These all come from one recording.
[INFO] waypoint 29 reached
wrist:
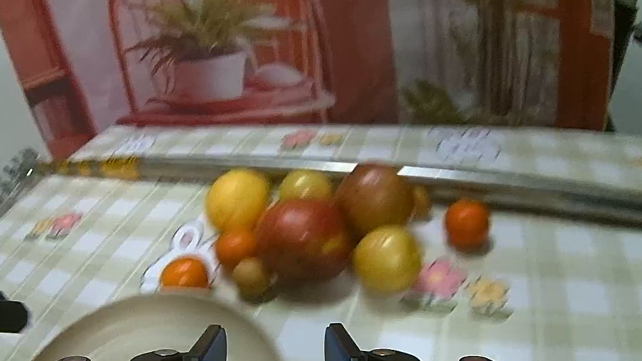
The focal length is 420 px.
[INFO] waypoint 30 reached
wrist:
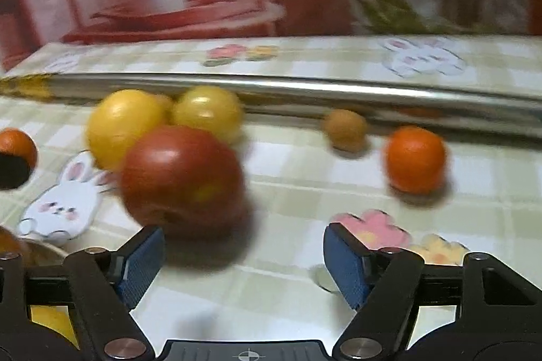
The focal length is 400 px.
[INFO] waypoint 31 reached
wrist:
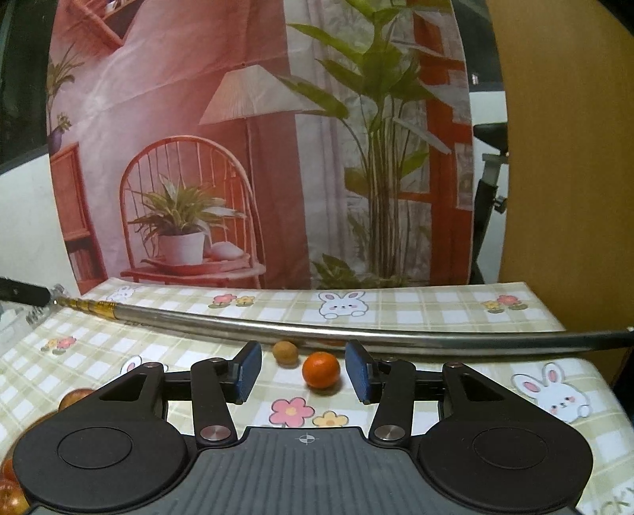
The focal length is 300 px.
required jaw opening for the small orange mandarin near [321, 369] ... 4.1 centimetres
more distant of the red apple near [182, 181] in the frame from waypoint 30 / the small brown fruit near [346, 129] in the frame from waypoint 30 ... The small brown fruit
